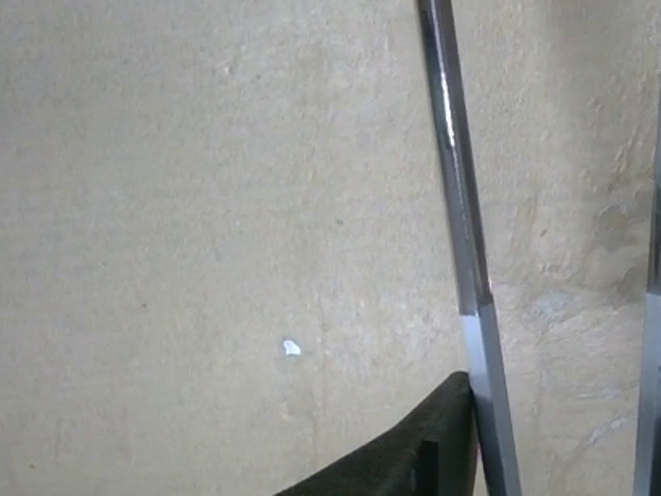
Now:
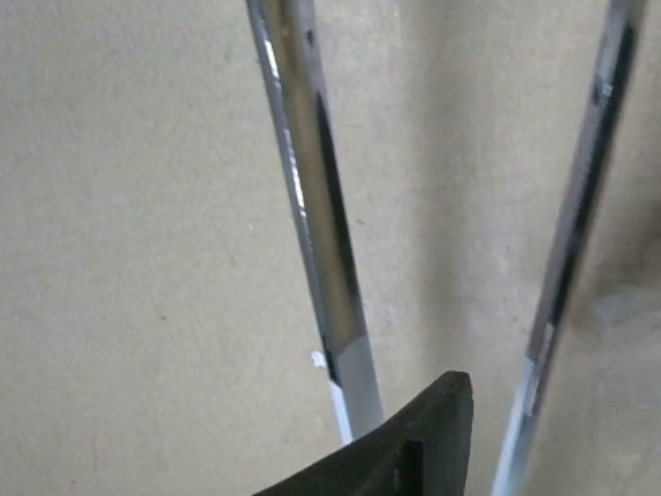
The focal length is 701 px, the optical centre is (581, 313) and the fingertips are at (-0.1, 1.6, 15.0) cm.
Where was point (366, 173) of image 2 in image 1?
[348, 179]
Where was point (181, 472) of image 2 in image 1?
[145, 456]
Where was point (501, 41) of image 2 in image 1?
[474, 72]
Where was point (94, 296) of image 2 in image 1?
[78, 283]
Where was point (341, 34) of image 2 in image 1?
[335, 59]
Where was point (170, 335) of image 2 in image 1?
[149, 321]
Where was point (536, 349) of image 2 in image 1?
[491, 340]
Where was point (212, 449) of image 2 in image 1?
[178, 434]
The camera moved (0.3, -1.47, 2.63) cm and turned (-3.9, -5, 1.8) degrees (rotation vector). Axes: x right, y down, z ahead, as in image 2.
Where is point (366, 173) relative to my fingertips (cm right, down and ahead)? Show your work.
Same point in image 1: (348, 179)
Lens distortion: small
Without the rotation = (348, 179) rotated by (3.9, 5, -1.8) degrees = (407, 139)
Shift in x = 407 - 366 = 41 px
Pixels from centre = 407 - 581 = -174 px
Depth = (focal length × move right - pixels from centre × move ahead) / shift = (701 × 0.3 - (-174) × 2.63) / 41 = (210.3 - (-457.62)) / 41 = 667.92 / 41 = 16.3 cm
Right of the camera = (x - centre x) × depth / focal length = (366 - 581) × 16.3 / 701 = -5.0 cm
Down from the camera = (y - centre y) × depth / focal length = (173 - 313) × 16.3 / 701 = -3.3 cm
From the fingertips = (right, down, depth) - fingertips = (-5.0, -3.3, 16.3) - (-0.1, 1.6, 15.0) = (-4.9, -4.9, 1.3) cm
Would the fingertips close on that exact spot? no
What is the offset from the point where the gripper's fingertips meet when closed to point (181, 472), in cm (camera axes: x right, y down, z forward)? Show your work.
Same point in image 1: (145, 456)
Lens distortion: small
Without the rotation = (145, 456) rotated by (3.9, 5, -1.8) degrees = (234, 413)
Shift in y = 413 - 472 = -59 px
Pixels from centre = 413 - 313 = 100 px
Depth = (focal length × move down - pixels from centre × move ahead) / shift = (701 × (-1.47) - 100 × 2.63) / (-59) = (-1030.47 - 263) / (-59) = -1293.47 / (-59) = 21.9 cm
Right of the camera ≈ -12.7 cm
Down from the camera ≈ 5.0 cm
From the fingertips = (right, down, depth) - fingertips = (-12.7, 5.0, 21.9) - (-0.1, 1.6, 15.0) = (-12.6, 3.4, 6.9) cm
Would the fingertips close on that exact spot? no
